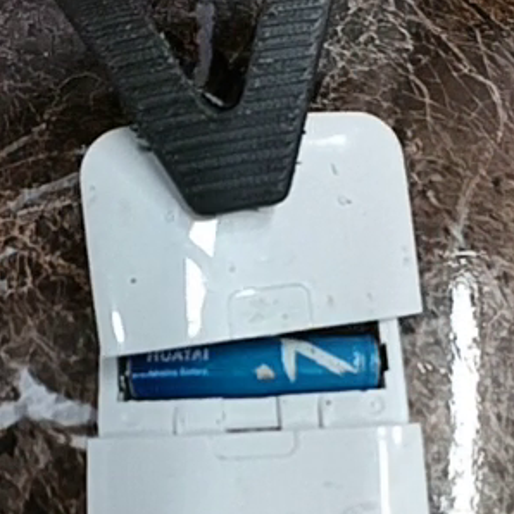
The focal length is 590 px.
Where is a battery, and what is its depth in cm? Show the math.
Location: (307, 363)
Opposite edges: (124, 376), (379, 360)
Apparent span = √((379 − 124)² + (376 − 360)²) = 256 px
Real span ≈ 4.2 cm
Distance = focal length × real span / apparent span = 590 × 4.2 / 256 = 9.7 cm
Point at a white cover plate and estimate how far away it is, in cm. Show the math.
Location: (323, 259)
Opposite edges: (89, 246), (408, 205)
Apparent span = √((408 − 89)² + (246 − 205)²) = 322 px
Real span ≈ 5.5 cm
Distance = focal length × real span / apparent span = 590 × 5.5 / 322 = 10.1 cm
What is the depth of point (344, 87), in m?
0.132
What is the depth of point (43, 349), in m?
0.114
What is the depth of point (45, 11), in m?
0.145
